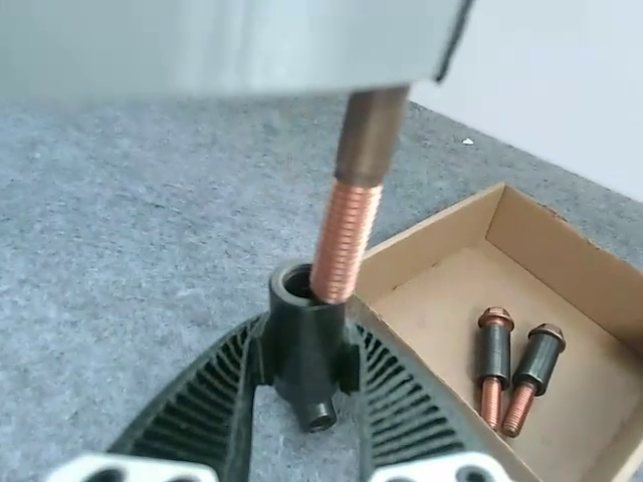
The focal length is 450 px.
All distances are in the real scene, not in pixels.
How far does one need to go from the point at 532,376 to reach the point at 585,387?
0.045 metres

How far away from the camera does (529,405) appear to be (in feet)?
0.797

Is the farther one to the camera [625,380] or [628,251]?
[628,251]

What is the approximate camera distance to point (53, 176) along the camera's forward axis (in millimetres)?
341

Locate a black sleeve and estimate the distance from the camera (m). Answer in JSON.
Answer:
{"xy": [302, 321], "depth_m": 0.104}

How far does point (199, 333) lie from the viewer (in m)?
0.260

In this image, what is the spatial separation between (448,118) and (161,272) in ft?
1.109

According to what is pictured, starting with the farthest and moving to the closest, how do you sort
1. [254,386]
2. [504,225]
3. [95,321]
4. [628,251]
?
[628,251]
[504,225]
[95,321]
[254,386]

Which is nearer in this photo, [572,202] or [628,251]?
[628,251]

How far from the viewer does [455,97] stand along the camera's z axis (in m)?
0.471

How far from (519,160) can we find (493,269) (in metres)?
0.166

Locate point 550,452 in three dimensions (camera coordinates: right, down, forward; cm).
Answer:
(11.2, 10.9, 23.5)

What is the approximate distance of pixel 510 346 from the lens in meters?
0.279

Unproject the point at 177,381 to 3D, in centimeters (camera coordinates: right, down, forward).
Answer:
(-3.3, 2.9, 9.5)

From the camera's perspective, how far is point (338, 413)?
23.6 centimetres

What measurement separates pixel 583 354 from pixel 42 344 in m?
0.313

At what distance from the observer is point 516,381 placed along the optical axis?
0.829 feet

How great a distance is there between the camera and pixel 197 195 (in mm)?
346
